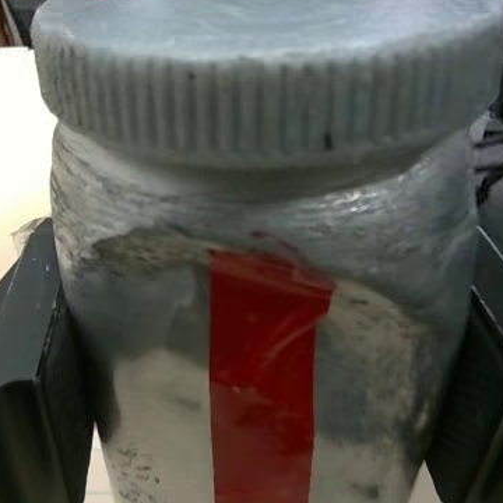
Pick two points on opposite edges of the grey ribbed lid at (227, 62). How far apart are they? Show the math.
Real size ≈ 4.9 cm
Opposite edges: (37, 62), (502, 62)
Size in pixels = 502 - 37 = 465 px
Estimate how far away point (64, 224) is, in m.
0.06
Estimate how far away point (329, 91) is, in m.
0.05
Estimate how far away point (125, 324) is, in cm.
6.1
